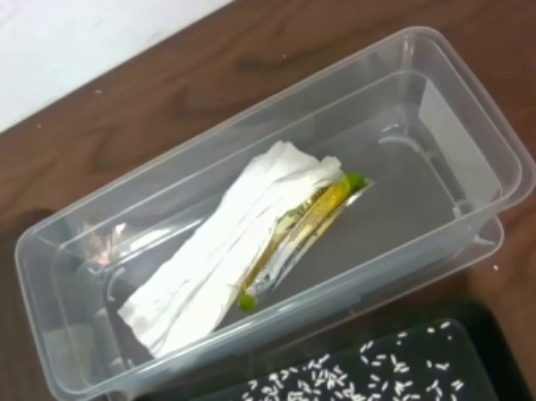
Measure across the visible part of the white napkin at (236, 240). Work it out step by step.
True size: about 19.5 cm
Edges: (144, 344), (310, 157)
Size in pixels = sqrt((310 - 144)^2 + (344 - 157)^2) = 250 px
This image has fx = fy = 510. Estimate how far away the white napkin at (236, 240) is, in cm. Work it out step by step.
Depth = focal length * true size / size in pixels = 510 * 19.5 / 250 = 39.8 cm
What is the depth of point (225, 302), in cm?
38.9
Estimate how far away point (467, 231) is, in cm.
30.2
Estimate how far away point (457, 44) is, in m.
0.416
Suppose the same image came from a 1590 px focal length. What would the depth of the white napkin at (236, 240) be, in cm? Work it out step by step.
Depth = focal length * true size / size in pixels = 1590 * 19.5 / 250 = 124.0 cm
